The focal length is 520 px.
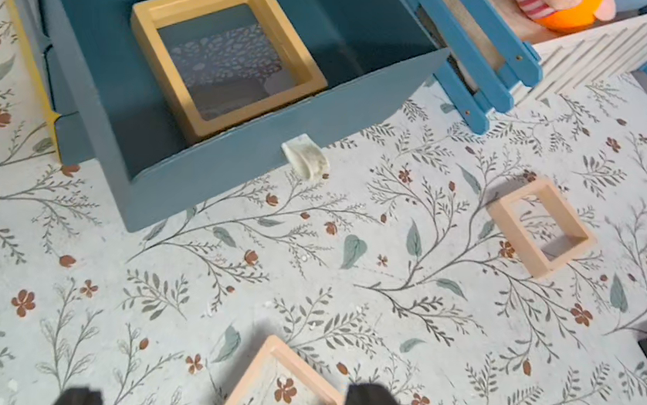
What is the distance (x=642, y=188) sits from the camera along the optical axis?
62.0 cm

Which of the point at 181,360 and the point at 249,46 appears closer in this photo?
the point at 249,46

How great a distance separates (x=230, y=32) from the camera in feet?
1.036

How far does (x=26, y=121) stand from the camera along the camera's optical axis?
0.400 metres

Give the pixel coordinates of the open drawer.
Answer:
(254,171)

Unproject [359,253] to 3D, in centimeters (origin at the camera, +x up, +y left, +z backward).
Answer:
(-3.8, -2.6, -46.7)

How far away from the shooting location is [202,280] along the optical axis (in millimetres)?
406

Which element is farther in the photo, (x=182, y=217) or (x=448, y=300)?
(x=448, y=300)

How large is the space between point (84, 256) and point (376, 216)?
252mm

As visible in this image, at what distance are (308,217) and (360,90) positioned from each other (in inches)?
8.35

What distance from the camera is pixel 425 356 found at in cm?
45.4

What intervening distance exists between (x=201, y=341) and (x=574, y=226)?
36.9 centimetres

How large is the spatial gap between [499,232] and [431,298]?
0.342 ft

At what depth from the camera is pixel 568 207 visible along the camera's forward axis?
0.548 meters

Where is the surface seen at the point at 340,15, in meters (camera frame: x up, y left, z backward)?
(0.116, -0.009, -0.333)

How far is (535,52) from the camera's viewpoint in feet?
1.618

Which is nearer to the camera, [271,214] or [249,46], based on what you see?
[249,46]

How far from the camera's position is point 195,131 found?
26.5 cm
